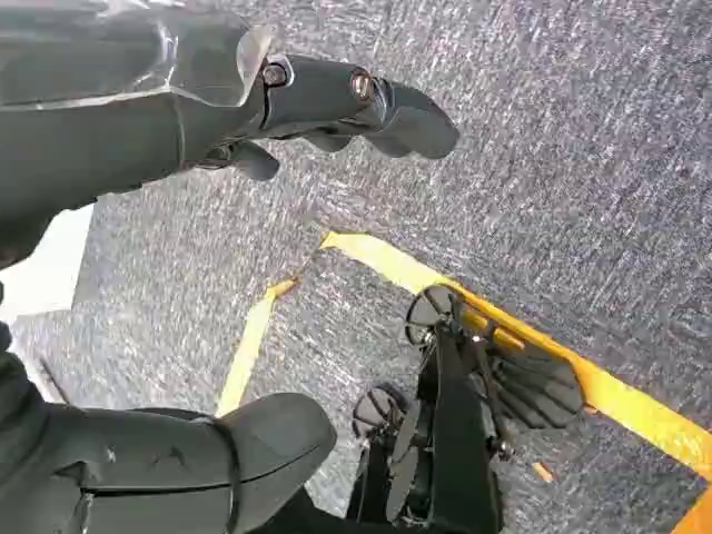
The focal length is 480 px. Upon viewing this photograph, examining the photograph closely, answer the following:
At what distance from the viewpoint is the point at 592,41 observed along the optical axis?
0.504m

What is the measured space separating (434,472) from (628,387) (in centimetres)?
31.0

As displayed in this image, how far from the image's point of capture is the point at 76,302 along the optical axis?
1146 mm

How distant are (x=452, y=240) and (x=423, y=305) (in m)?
0.090

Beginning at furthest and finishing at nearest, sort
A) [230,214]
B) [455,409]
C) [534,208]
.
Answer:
1. [230,214]
2. [534,208]
3. [455,409]

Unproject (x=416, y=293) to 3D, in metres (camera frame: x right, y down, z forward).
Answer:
(0.080, 0.035, 0.639)

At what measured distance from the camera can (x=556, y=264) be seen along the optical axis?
0.541 metres

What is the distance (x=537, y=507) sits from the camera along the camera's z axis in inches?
22.58

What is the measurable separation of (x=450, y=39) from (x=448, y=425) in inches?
18.10

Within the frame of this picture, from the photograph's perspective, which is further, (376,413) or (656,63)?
(376,413)

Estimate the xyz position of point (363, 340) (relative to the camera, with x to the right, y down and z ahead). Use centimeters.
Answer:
(1.0, 10.7, 69.2)

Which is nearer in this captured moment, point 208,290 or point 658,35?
point 658,35

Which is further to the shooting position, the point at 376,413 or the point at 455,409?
the point at 376,413

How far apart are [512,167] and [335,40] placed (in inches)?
12.55

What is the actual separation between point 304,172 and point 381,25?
0.231 meters

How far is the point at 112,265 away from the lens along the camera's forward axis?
104.2 centimetres

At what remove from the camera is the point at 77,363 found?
3.840 feet

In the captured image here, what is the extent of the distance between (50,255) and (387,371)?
854 millimetres

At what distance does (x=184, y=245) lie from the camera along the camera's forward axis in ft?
2.947

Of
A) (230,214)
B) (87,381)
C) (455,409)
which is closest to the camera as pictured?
(455,409)

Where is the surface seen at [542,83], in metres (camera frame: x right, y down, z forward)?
(0.205, -0.202, 0.533)

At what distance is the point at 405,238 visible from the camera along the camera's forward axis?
0.641 m

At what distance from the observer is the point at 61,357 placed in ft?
3.984
